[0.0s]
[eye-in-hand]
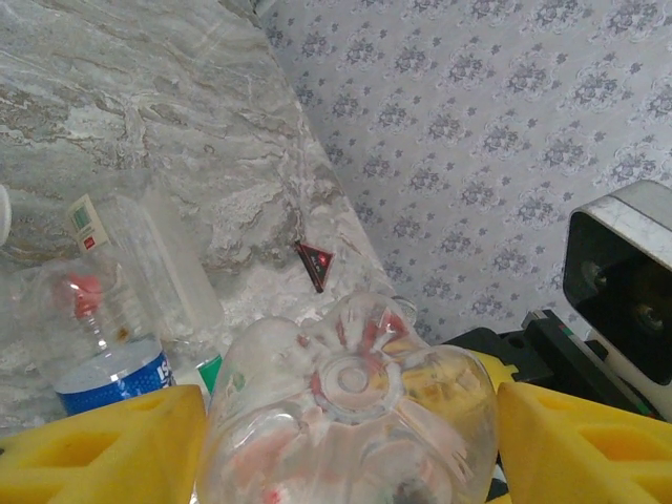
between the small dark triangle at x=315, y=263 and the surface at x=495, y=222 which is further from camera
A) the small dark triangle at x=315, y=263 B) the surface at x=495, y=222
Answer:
B) the surface at x=495, y=222
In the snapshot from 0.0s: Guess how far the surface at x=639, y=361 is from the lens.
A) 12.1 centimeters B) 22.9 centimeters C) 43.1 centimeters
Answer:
A) 12.1 centimeters
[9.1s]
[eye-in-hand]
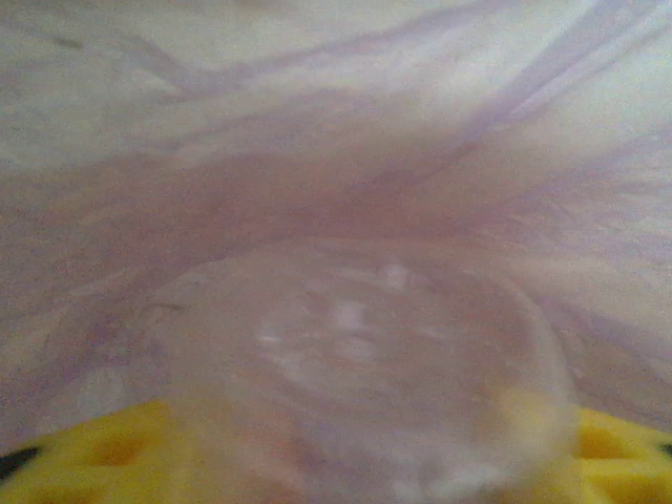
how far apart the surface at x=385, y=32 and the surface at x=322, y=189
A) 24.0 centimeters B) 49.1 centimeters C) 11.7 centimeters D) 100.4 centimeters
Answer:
C) 11.7 centimeters
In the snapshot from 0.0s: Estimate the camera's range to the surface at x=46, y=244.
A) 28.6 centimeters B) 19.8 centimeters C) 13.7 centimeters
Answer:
A) 28.6 centimeters
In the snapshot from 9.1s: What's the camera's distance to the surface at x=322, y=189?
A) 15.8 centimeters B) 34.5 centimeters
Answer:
A) 15.8 centimeters
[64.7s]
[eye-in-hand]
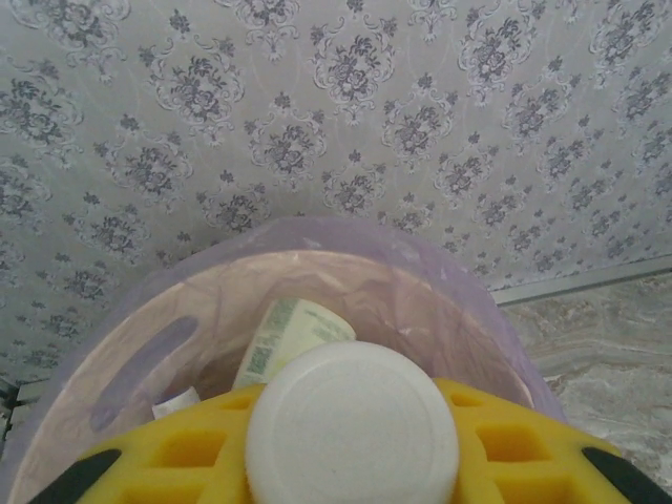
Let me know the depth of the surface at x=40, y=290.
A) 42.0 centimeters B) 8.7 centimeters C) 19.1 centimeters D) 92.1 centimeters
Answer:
A) 42.0 centimeters
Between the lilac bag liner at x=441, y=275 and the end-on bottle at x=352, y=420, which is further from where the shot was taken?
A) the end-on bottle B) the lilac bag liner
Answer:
B) the lilac bag liner
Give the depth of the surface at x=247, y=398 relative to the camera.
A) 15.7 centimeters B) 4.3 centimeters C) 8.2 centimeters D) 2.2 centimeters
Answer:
C) 8.2 centimeters
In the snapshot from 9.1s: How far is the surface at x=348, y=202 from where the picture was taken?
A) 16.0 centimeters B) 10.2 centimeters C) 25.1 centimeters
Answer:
A) 16.0 centimeters
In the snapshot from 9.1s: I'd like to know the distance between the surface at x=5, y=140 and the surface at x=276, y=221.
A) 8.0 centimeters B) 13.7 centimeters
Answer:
B) 13.7 centimeters
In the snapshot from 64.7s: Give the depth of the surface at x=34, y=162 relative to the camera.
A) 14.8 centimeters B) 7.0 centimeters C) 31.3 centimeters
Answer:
C) 31.3 centimeters
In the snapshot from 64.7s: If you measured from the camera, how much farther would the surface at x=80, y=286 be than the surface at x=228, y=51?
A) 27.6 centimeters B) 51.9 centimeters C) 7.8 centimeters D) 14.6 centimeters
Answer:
D) 14.6 centimeters
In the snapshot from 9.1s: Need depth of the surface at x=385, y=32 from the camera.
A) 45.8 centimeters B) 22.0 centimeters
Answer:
B) 22.0 centimeters
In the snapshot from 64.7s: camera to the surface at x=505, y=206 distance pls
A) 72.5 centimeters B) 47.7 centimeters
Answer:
B) 47.7 centimeters
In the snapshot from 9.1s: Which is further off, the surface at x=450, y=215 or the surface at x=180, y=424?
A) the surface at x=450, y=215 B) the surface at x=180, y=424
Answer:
A) the surface at x=450, y=215
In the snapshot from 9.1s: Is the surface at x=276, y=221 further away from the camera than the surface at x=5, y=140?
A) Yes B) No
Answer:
B) No
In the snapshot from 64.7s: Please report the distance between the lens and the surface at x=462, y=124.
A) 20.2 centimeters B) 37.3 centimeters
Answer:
B) 37.3 centimeters
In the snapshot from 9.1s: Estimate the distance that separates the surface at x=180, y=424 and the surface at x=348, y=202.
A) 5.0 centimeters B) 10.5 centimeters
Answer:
B) 10.5 centimeters
